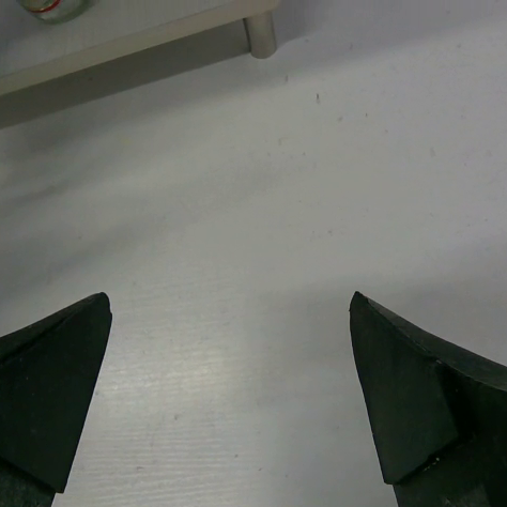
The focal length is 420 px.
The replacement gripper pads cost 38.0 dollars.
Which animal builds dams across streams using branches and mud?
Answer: The beaver
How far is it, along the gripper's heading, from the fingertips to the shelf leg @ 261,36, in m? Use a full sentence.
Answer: The remaining forward travel before the fingers are even with the shelf leg @ 261,36 is 0.288 metres.
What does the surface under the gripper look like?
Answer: A plain white surface with small dark specks
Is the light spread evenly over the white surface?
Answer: No, there is a brighter glare in places and soft shadows in others.
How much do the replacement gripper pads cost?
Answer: The replacement gripper pads cost 38.0 dollars.
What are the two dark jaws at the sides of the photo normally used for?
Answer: Gripping and picking up objects
